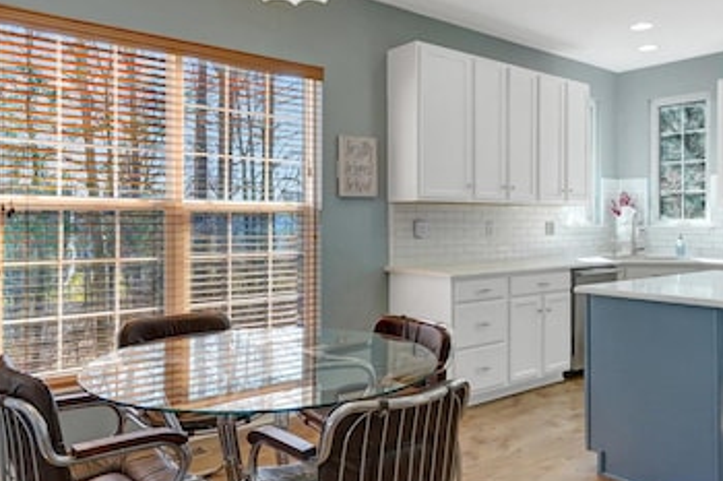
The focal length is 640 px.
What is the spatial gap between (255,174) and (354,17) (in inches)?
51.6

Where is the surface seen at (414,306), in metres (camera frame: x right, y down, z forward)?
(0.36, 0.44, 4.33)

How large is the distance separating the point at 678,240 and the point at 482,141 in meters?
2.54

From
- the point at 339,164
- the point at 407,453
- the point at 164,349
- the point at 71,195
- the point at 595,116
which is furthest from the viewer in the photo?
the point at 595,116

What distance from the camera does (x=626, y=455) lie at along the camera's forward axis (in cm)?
302

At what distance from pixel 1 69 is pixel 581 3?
3.58 metres

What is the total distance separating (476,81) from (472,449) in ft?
8.25

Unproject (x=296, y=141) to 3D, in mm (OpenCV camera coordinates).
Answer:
(-403, -630, 4067)

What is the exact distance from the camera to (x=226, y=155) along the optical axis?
3.75 meters

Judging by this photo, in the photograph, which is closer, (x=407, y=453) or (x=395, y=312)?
(x=407, y=453)

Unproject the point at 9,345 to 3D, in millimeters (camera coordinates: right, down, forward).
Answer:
(-1635, 487, 3111)

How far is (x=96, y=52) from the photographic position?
3.28m

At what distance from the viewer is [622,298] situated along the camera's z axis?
2.98 metres

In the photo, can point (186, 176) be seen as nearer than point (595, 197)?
Yes

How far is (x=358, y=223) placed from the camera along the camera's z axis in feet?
14.2

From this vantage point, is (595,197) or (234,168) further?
(595,197)

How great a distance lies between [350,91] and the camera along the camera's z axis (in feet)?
14.0

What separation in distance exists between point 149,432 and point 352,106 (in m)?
2.88

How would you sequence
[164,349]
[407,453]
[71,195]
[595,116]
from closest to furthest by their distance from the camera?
[407,453] < [164,349] < [71,195] < [595,116]

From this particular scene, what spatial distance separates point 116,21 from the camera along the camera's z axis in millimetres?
3313

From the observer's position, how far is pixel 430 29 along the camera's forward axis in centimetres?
474

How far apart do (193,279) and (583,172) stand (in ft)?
11.5

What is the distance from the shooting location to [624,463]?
303 cm
